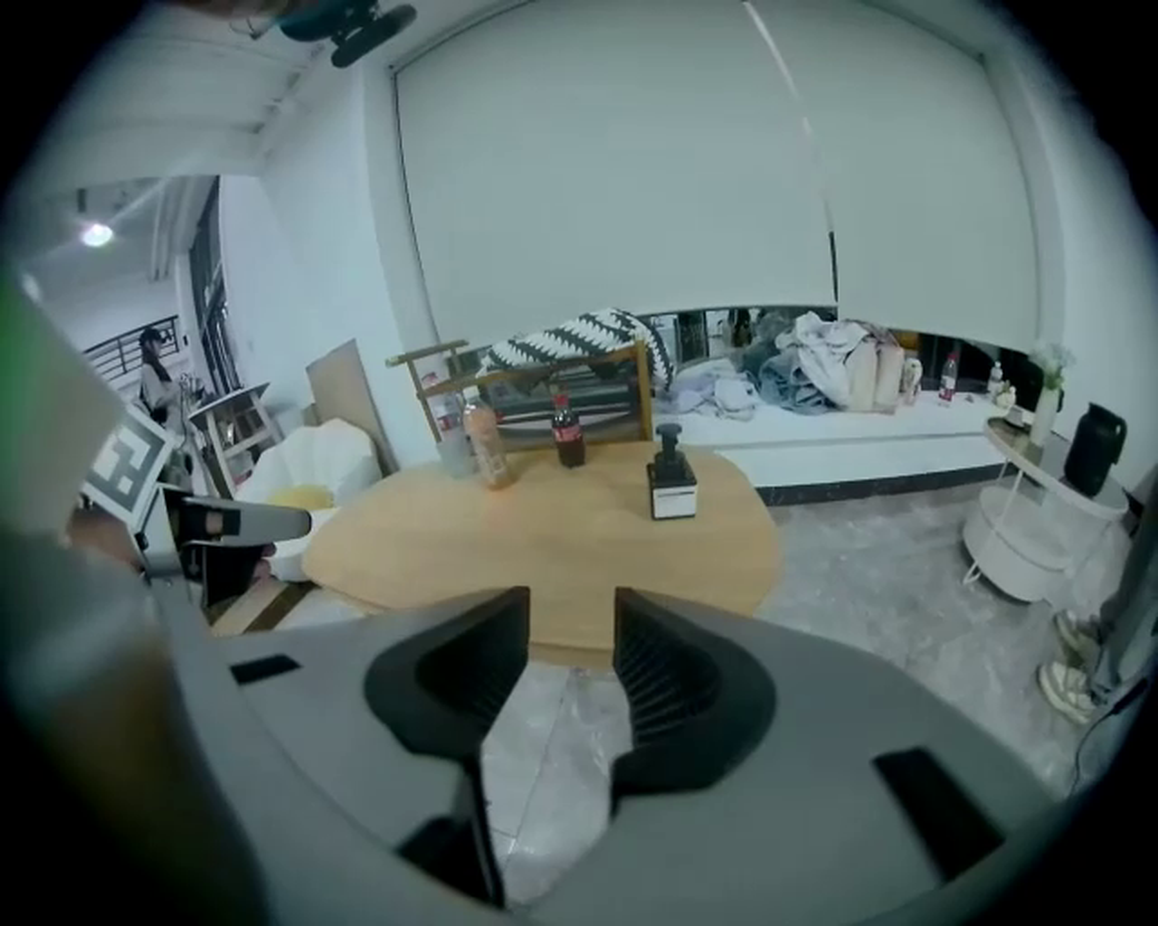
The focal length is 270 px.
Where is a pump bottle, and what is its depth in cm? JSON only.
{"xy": [673, 480], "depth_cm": 37.7}
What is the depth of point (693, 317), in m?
1.042
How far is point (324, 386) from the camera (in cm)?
128.9
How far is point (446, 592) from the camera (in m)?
0.351
